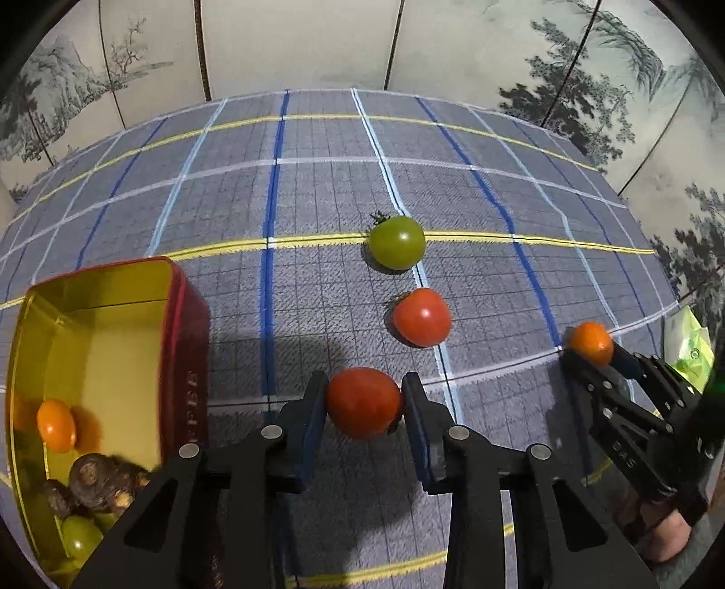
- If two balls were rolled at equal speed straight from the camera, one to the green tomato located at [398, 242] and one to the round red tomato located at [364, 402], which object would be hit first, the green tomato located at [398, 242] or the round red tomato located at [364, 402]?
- the round red tomato
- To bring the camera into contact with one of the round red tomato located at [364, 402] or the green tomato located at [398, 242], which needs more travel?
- the green tomato
